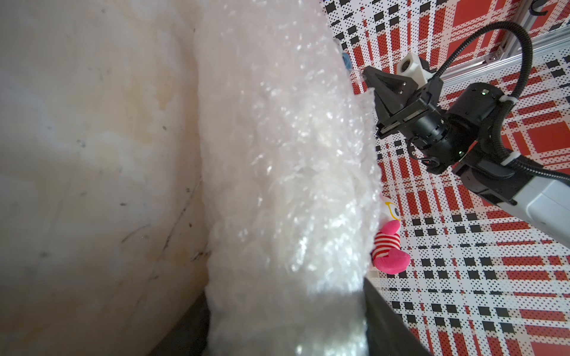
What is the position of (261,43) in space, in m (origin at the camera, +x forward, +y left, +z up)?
(0.067, 0.009, 0.042)

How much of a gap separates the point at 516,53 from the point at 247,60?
845 mm

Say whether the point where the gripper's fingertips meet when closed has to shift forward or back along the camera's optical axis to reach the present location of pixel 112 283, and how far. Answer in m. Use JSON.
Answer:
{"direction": "back", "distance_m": 0.029}

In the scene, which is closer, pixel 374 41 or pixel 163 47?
pixel 163 47

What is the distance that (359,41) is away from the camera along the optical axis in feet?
1.834

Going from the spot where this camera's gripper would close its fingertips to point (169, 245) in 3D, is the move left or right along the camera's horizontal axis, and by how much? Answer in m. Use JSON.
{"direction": "left", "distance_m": 0.050}

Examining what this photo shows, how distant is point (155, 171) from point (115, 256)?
0.102 feet

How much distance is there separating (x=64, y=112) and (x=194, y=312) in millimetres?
73

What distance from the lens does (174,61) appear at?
9.6cm

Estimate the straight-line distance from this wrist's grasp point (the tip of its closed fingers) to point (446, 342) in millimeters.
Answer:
727

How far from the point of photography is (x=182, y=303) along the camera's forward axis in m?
0.085

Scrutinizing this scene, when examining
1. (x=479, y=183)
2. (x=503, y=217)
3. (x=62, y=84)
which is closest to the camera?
(x=62, y=84)

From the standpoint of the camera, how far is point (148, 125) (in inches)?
3.20

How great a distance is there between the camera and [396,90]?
1.057 feet

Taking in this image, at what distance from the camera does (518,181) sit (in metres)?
0.272

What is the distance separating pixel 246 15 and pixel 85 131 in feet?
0.211

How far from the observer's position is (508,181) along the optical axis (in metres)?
0.278

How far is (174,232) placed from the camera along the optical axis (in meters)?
0.087

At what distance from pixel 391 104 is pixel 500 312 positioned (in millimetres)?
602

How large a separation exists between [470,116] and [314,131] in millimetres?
378

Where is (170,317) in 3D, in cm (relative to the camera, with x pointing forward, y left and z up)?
(8.0, 4.7, -5.3)

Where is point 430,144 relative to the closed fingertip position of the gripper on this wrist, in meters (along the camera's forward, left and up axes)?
(0.229, -0.231, 0.099)

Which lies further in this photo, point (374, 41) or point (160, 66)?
point (374, 41)

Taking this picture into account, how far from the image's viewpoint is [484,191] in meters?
0.301

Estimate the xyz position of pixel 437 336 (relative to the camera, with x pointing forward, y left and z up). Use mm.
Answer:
(555, -416, -418)

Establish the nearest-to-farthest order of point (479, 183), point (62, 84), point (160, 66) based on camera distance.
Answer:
1. point (62, 84)
2. point (160, 66)
3. point (479, 183)

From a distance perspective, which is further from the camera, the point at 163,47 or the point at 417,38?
the point at 417,38
